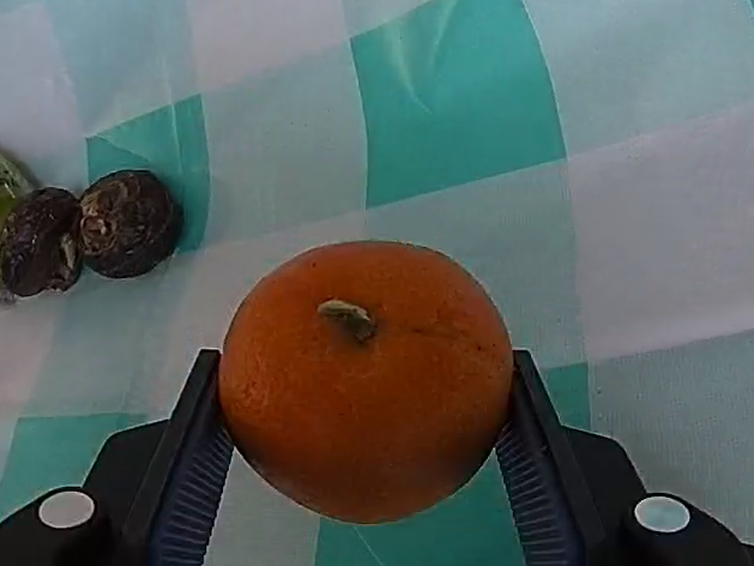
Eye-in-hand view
Operator: Would it be accurate to say the dark round fruit @ x=128, y=214 is farther from the camera than the orange @ x=368, y=360?
[1] yes
[2] no
Robot: 1
Operator: If pixels are streamed from the bottom row upward, does the orange @ x=368, y=360 arrive after the dark round fruit @ x=128, y=214?
[1] yes
[2] no
Robot: 2
Operator: If the gripper always grabs whichever remaining object is closest to the camera, would it grab the orange @ x=368, y=360 earlier than the dark round fruit @ x=128, y=214?
[1] yes
[2] no
Robot: 1
Operator: If the image were wrongly displayed as its mirror image, which way would one look from the dark round fruit @ x=128, y=214 to find the orange @ x=368, y=360, left or right?
[1] left
[2] right
Robot: 1
